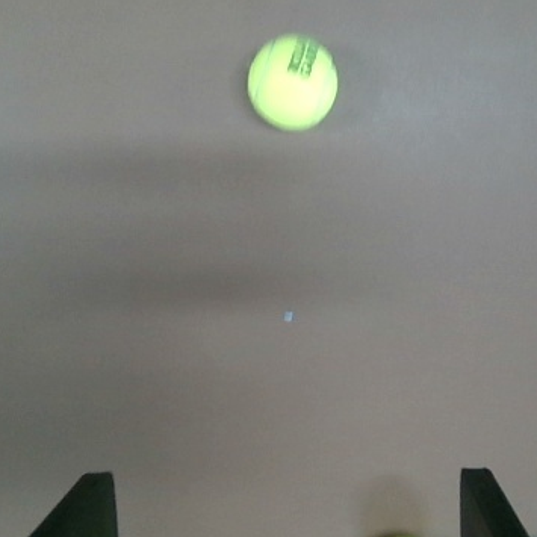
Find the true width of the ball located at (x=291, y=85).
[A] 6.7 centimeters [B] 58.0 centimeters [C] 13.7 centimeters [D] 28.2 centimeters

A

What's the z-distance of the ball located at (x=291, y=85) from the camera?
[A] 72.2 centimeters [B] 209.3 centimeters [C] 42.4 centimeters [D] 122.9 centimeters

C

